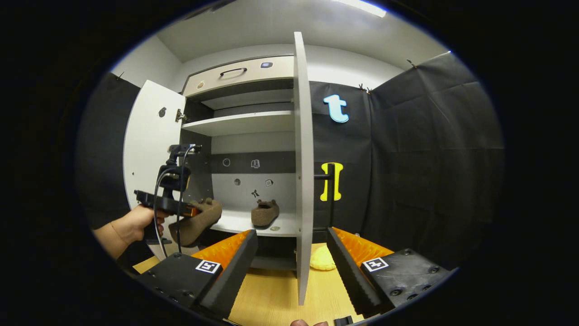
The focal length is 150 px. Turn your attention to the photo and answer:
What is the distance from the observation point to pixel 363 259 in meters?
0.07

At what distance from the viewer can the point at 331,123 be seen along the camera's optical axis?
1089 mm

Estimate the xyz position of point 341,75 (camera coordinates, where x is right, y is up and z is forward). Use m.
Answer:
(0.512, 1.031, 1.108)

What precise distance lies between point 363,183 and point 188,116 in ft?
4.27

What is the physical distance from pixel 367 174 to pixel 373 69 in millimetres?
1374

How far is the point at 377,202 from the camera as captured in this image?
3.349 ft

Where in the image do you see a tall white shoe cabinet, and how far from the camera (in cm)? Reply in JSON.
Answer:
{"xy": [246, 90], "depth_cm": 49.2}

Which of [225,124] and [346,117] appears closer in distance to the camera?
[225,124]

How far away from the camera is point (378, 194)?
101.4 centimetres

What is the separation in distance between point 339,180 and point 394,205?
0.50 m

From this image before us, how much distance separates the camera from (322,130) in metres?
1.08

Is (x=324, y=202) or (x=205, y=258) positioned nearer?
(x=205, y=258)

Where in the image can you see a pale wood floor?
(271,294)

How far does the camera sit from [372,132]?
42.83 inches

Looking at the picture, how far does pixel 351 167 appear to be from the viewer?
1106 mm

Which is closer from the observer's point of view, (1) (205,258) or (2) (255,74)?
(1) (205,258)

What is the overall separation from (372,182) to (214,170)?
1.20 m

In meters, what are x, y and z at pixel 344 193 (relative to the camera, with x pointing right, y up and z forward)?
(0.438, -0.250, 1.109)

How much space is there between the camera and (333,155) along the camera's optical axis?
43.11 inches
